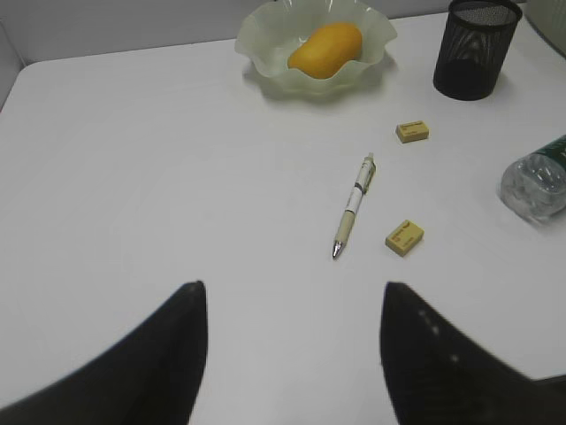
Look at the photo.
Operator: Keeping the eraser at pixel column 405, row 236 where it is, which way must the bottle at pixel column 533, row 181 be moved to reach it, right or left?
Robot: left
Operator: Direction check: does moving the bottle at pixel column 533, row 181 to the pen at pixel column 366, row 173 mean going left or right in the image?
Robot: left
